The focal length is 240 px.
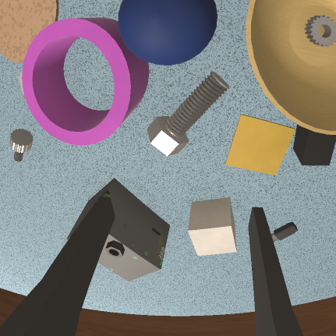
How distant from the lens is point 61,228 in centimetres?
34.7

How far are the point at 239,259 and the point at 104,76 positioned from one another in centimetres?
28.9

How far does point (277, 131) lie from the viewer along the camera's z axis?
0.659ft

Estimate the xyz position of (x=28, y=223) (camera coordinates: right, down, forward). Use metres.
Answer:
(-0.246, 0.095, 0.365)

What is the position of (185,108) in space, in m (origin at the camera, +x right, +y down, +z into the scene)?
(0.014, -0.047, 0.186)

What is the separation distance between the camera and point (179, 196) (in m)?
0.27

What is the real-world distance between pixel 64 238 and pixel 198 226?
0.25 metres

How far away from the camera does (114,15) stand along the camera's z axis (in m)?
0.17

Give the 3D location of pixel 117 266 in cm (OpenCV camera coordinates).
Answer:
(-5.9, 10.9, 25.2)

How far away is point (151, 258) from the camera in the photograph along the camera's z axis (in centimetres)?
24.0

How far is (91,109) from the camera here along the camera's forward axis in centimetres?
22.5

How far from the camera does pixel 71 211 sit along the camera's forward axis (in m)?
0.32

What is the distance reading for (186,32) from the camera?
0.394ft

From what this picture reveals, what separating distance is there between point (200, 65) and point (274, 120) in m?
0.08

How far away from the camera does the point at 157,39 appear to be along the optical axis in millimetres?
122
